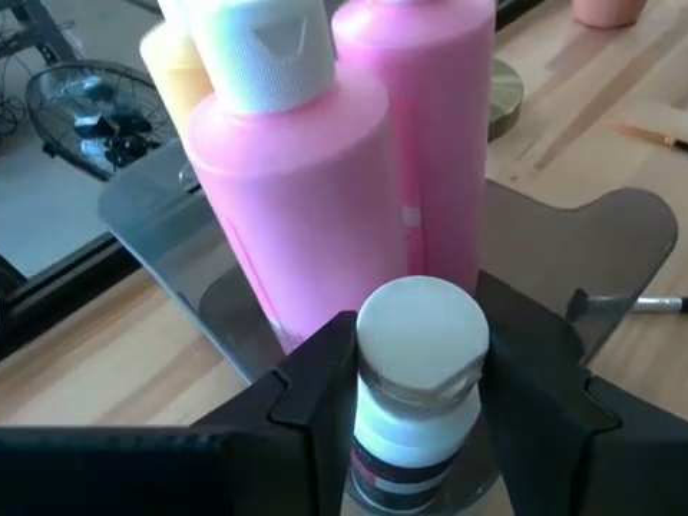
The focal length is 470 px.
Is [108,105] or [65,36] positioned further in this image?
[65,36]

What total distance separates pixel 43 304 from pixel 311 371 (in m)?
0.244

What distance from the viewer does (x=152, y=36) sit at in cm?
14.7

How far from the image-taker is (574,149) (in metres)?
0.293

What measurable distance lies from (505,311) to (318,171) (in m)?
0.152

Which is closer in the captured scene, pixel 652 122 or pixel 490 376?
pixel 490 376

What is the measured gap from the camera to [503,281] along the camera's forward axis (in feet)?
0.762

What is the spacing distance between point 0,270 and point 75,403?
10.4 centimetres

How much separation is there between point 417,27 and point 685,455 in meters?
0.115

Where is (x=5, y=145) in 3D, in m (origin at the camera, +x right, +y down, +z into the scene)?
(-1.609, -0.535, 2.306)

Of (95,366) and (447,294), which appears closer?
(447,294)

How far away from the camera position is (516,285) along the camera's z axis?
0.751ft

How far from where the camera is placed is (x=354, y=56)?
0.435 feet

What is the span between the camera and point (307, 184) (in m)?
0.102

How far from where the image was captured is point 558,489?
0.209 ft

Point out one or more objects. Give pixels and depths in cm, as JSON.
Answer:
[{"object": "black-and-white label", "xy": [402, 479], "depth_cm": 11.7}]

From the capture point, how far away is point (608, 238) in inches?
9.39

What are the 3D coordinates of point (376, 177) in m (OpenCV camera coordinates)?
(0.008, -0.019, 0.108)
